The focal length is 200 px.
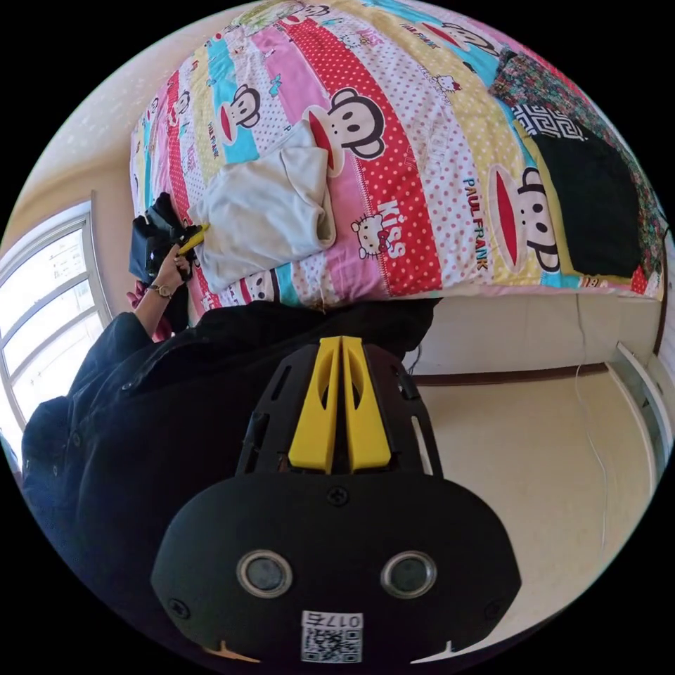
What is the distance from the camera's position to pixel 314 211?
1.025ft

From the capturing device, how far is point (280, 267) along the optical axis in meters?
0.42

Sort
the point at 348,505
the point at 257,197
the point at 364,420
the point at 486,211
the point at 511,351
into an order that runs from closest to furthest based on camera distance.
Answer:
1. the point at 348,505
2. the point at 364,420
3. the point at 486,211
4. the point at 257,197
5. the point at 511,351

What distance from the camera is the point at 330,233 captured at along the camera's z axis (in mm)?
335

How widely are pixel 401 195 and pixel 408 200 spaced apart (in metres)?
0.02

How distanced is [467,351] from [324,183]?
1026 mm

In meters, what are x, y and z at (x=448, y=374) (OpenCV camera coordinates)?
(0.649, 0.165, 1.032)

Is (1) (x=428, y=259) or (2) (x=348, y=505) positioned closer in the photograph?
(2) (x=348, y=505)

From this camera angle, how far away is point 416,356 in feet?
3.46

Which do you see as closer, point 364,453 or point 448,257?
point 364,453

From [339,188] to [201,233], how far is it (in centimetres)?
44.7

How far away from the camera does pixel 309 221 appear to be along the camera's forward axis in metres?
0.32

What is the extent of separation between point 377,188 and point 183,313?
0.84m

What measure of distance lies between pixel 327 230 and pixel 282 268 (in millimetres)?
140

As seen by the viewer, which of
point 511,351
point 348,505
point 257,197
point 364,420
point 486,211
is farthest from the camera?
point 511,351

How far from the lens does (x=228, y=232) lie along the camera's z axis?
43.0 centimetres

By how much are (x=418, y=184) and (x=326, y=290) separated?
0.869 feet

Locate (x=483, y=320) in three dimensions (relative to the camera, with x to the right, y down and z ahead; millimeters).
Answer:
(743, -127, 836)

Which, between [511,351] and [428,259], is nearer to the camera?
[428,259]

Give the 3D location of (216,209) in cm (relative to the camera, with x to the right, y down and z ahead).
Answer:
(-33.8, -37.9, 41.0)

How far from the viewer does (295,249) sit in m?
0.37

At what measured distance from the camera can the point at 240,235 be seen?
0.42 metres

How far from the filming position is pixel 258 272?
451 millimetres
